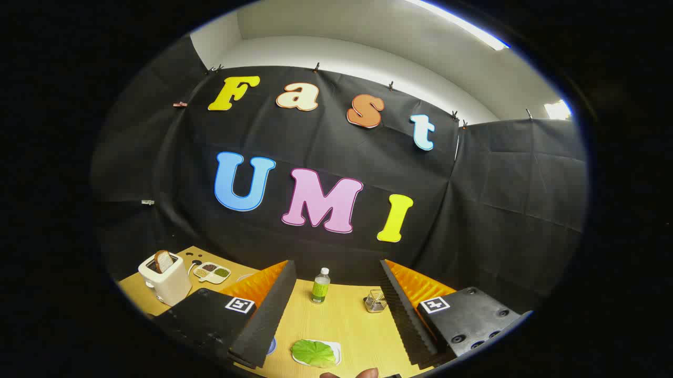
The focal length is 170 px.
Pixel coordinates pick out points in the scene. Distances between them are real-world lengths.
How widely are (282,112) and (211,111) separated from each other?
0.499 metres

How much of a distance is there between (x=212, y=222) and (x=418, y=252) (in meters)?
1.217

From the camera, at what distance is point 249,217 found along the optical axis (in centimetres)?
76.7

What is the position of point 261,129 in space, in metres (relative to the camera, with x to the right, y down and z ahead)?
(-0.412, -0.391, 0.760)

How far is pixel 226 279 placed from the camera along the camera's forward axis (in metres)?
0.557

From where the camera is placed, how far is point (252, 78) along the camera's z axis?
73.0 centimetres

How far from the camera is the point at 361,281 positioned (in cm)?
87.5

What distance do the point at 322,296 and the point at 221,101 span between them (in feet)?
4.364

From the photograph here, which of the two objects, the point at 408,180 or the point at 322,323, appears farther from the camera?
the point at 408,180

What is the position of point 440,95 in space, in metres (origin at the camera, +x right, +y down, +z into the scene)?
(0.835, -0.974, 1.024)

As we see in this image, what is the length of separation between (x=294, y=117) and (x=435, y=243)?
1.151 m

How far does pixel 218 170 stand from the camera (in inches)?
28.49

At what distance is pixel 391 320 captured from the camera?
1.623 ft

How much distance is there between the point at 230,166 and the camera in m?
0.734

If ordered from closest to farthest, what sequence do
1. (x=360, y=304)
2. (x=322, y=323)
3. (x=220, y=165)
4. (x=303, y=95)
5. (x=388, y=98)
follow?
(x=322, y=323) → (x=360, y=304) → (x=220, y=165) → (x=303, y=95) → (x=388, y=98)

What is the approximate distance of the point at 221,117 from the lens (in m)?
0.714

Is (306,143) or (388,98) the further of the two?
(388,98)

